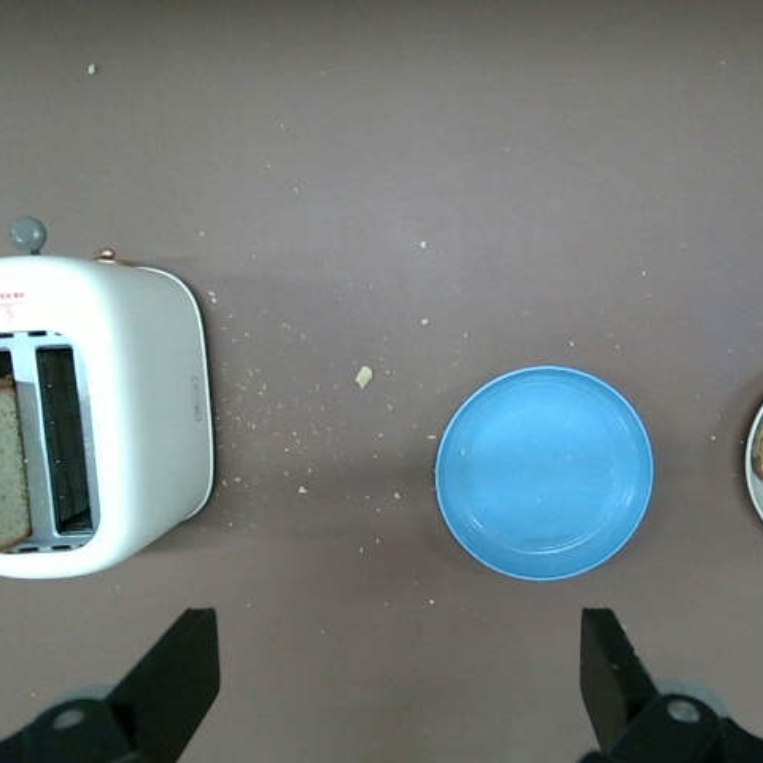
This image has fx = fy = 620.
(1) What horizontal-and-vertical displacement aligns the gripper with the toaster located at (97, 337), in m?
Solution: left: 0.217 m, up: 0.074 m
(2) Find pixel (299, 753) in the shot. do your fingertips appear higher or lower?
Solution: higher
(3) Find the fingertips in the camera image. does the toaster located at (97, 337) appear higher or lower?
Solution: higher
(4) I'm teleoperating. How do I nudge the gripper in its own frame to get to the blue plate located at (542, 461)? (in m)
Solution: right: 0.105 m, down: 0.042 m, forward: 0.409 m
